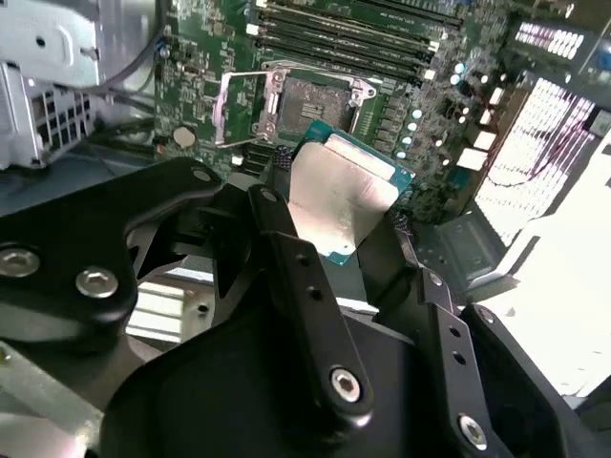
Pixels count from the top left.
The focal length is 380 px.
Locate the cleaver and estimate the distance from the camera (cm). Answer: Not visible
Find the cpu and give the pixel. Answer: <343, 190>
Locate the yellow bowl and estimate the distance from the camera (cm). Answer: No yellow bowl visible
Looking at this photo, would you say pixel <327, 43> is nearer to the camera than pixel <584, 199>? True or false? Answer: False
